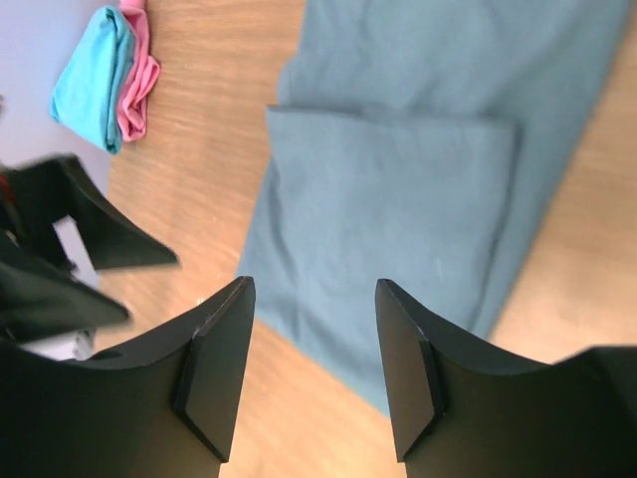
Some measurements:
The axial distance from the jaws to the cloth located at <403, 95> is 8.4 inches.
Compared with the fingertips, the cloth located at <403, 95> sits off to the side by 2.8 inches to the right.
